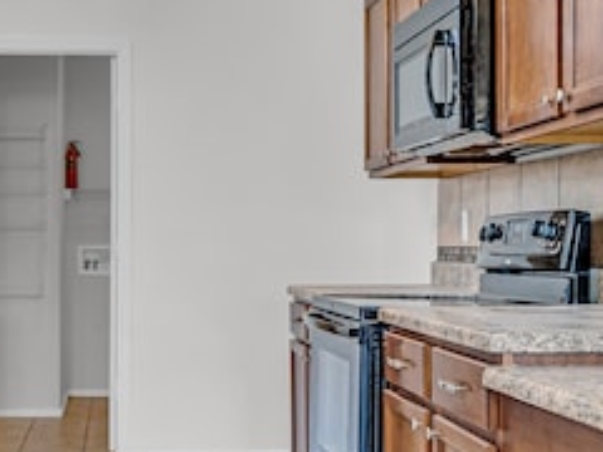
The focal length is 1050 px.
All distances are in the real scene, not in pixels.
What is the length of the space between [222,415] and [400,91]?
2.15 meters

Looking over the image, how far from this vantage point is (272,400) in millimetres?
4980

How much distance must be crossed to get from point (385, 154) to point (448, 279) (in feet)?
1.94

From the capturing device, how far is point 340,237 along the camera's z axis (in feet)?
16.6

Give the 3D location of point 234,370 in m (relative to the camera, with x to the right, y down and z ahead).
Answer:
(-0.32, 0.68, 4.95)

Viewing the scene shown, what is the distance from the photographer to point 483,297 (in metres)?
3.20

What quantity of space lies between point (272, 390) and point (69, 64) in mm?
2827

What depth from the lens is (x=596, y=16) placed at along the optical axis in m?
2.22

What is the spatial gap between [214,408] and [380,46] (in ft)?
6.50

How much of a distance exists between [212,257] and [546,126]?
2655 millimetres

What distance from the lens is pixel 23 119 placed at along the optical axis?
6118mm

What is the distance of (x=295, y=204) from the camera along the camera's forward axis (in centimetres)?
503

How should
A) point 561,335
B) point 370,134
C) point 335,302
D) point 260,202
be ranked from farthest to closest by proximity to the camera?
point 260,202
point 370,134
point 335,302
point 561,335

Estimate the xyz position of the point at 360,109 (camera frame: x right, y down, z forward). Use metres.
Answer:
(0.27, -0.55, 5.10)

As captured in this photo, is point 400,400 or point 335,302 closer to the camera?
point 400,400

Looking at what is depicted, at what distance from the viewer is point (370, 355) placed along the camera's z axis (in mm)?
2720

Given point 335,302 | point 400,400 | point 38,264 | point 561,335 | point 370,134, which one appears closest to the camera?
point 561,335

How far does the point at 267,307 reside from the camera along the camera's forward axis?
499cm

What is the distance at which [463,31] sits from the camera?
2795 mm

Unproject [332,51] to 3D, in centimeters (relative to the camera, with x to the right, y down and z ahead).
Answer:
(14, -82, 506)

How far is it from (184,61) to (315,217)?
956 mm

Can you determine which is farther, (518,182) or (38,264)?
(38,264)
